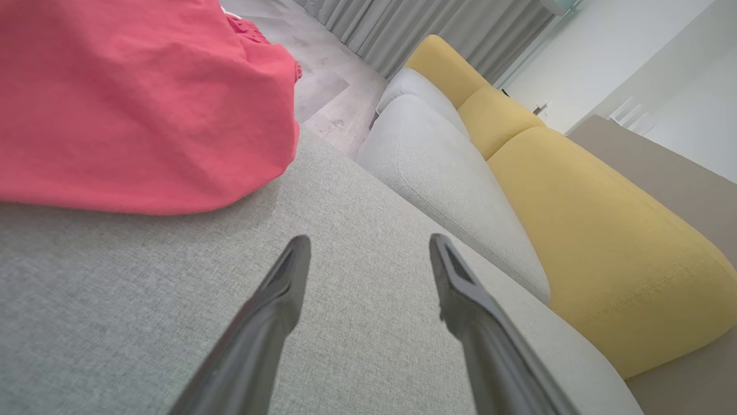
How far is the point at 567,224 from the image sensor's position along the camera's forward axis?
921 millimetres

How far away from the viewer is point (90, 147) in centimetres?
14.6

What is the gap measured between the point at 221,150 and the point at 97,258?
0.281 feet

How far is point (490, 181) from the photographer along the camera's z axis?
1.058 meters

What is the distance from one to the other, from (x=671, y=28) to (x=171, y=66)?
7.679 feet

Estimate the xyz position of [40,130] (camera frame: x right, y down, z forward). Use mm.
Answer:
(-158, -38, 137)

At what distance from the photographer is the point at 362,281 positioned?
246 mm

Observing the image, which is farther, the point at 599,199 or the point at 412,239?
the point at 599,199

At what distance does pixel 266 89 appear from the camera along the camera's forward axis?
19.0cm

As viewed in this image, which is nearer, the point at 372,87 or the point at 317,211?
the point at 317,211

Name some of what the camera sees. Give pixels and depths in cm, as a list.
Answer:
- red shorts (117, 90): 14.5 cm

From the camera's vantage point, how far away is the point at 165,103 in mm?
156

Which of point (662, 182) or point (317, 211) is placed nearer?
point (317, 211)

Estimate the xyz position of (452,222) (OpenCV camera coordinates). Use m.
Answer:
(0.183, 0.033, 0.648)

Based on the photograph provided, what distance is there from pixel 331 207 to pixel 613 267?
2.593 ft

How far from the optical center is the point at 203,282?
0.168 meters

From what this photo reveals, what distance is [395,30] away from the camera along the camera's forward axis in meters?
3.269

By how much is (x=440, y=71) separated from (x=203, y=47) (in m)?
2.743
